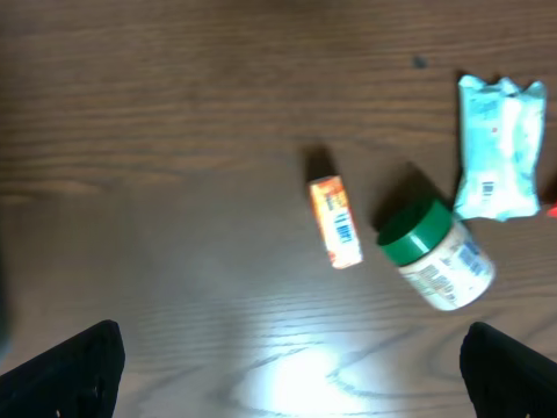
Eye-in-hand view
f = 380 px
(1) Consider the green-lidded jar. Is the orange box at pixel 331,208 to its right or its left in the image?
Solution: left
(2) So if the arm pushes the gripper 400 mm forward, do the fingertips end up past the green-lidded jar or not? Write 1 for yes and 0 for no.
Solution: 1
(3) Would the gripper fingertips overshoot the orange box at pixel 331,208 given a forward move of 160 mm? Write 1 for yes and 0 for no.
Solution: 0
